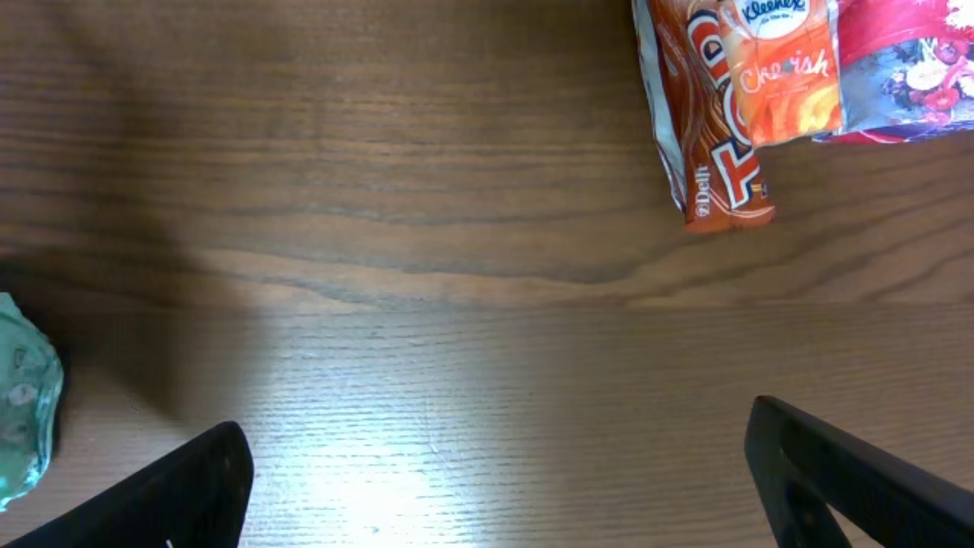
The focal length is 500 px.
Looking through the camera, the orange-red packet seen at (x=779, y=35) is about 23.5 cm away.
Projected onto the approach axis, the distance from the fingertips to the teal packet seen at (x=32, y=373) comes to 11.9 cm.
Lining my fingers up with the teal packet seen at (x=32, y=373) takes a sideways move of 21.5 cm left.
